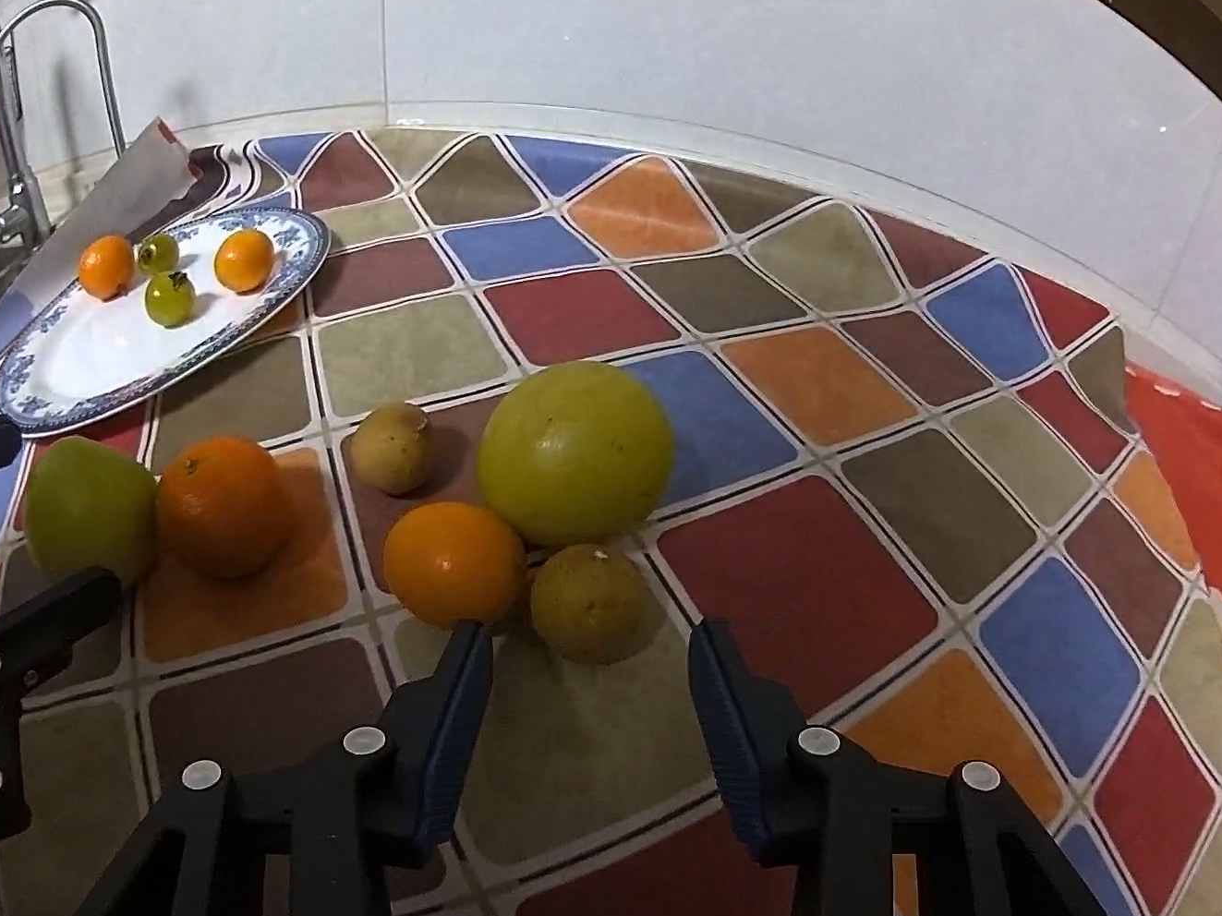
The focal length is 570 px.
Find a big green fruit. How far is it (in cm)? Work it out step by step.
Pixel: (579, 446)
Edges: (477, 463), (673, 442)
Size in the image = √((673 - 477)² + (463 - 442)²) = 197 px
Actual size ≈ 5.0 cm
Depth = focal length × actual size / size in the image = 570 × 5.0 / 197 = 14.5 cm
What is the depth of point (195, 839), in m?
0.05
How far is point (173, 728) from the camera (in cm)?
10.9
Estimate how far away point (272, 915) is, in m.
0.08
